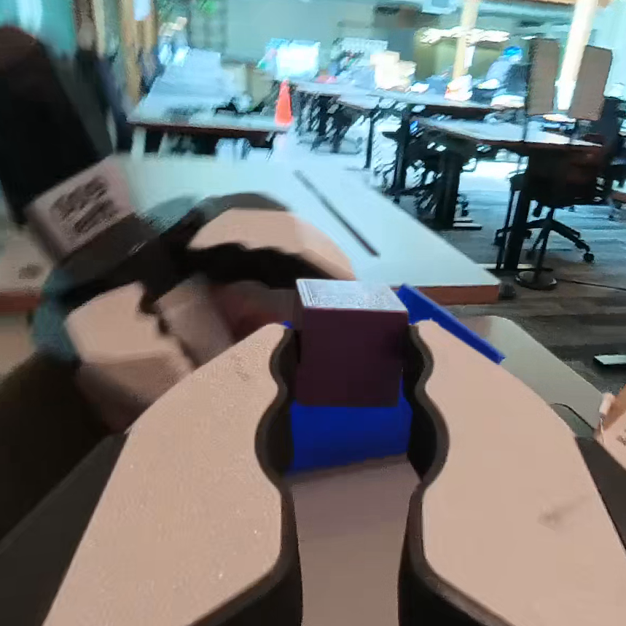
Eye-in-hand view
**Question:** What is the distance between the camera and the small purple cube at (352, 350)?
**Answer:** 13.6 cm.

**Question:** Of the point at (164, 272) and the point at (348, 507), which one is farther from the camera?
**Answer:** The point at (348, 507).

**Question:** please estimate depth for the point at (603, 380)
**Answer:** 230.9 cm.

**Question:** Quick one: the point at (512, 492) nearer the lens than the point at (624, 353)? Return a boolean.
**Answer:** True

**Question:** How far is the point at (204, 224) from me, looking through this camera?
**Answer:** 23.7 cm.

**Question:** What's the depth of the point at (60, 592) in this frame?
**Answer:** 6.9 cm.

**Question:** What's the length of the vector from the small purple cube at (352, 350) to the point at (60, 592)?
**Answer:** 8.1 cm.

